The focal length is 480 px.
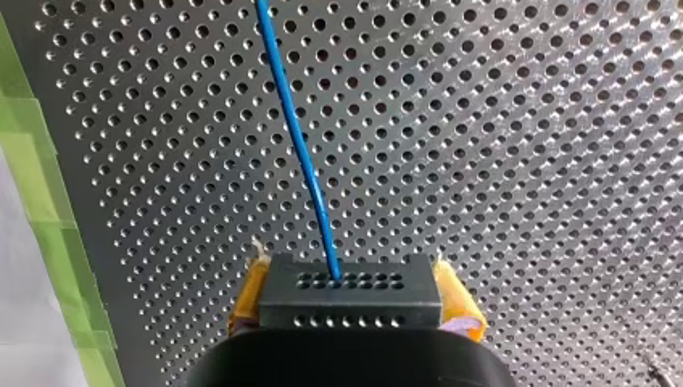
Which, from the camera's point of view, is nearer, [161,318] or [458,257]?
[458,257]

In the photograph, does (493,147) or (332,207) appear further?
(332,207)

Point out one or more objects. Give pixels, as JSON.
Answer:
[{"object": "blue cable", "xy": [297, 137]}, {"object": "black connector", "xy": [348, 292]}]

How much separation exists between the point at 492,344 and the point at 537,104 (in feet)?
0.806

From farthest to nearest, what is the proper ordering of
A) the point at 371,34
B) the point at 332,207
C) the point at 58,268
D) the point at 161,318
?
the point at 161,318 → the point at 58,268 → the point at 332,207 → the point at 371,34

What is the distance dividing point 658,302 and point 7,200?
1.906ft

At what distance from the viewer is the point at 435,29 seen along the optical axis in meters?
0.330

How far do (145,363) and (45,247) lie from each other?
157 millimetres

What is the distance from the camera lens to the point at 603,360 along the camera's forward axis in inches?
19.35

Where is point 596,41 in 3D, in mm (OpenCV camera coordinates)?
(173, -113, 332)

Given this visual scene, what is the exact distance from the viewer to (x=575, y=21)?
326 millimetres

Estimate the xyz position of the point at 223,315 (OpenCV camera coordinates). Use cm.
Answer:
(-11.6, 10.4, 46.6)

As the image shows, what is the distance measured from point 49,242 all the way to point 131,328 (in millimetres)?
113

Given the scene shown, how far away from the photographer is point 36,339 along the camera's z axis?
492 millimetres

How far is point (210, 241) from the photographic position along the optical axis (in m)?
0.424

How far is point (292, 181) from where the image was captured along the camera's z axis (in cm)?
39.0

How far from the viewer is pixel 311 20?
32.7cm

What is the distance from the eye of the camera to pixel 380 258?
1.428 feet
